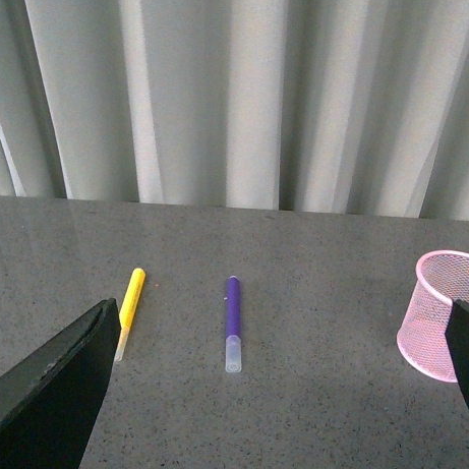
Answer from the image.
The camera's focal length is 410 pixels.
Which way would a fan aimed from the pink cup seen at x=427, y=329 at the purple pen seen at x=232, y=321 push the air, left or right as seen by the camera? left
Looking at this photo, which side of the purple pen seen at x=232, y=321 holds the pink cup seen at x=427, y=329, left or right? right
